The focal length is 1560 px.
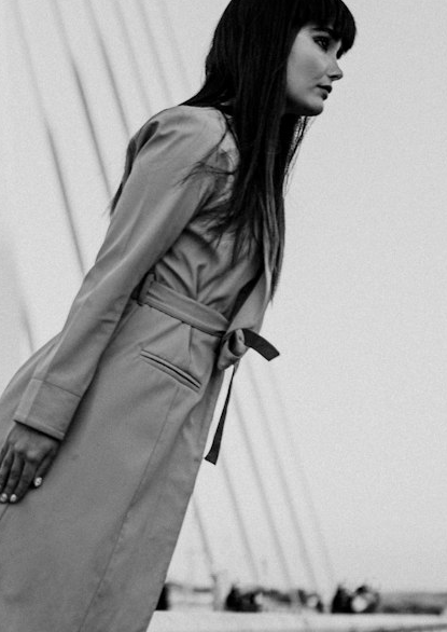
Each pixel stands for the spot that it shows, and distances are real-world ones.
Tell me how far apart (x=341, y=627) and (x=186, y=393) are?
200 inches

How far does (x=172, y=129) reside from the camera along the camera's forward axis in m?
2.62

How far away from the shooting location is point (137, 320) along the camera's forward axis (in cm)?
253

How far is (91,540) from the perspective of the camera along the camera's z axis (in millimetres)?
2321

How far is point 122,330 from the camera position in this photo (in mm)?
2521

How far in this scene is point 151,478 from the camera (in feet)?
7.88

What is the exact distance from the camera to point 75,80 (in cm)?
1954

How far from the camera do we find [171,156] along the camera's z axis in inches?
102

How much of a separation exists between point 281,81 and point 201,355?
518 millimetres

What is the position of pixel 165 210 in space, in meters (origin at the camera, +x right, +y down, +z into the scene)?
(-0.09, -0.17, 2.53)

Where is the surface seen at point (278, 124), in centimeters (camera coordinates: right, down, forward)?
(9, -33, 271)

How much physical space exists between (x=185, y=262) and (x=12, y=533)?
0.56m

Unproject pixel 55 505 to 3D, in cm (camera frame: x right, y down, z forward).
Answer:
(-25, 29, 234)

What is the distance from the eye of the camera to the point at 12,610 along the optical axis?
227 centimetres

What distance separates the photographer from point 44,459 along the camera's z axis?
92.3 inches
